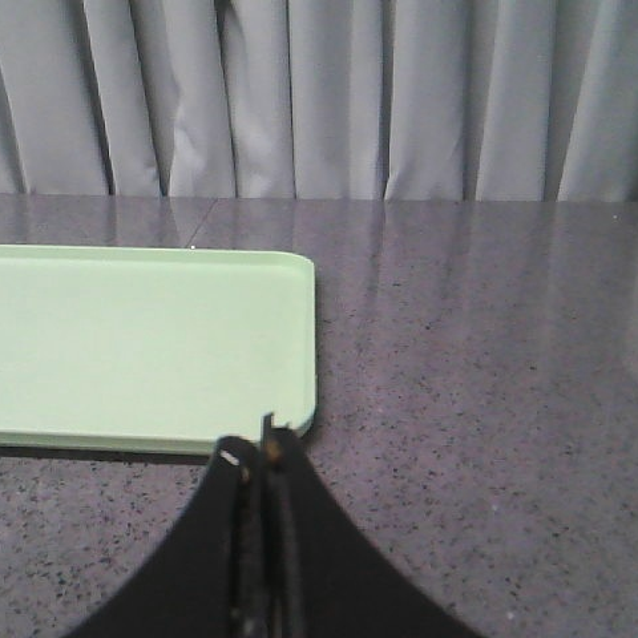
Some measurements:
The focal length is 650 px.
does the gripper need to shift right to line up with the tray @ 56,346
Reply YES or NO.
NO
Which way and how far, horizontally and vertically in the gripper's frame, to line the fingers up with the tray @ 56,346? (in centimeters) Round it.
12 centimetres left / 9 centimetres down
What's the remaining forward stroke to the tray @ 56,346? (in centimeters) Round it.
~26 centimetres
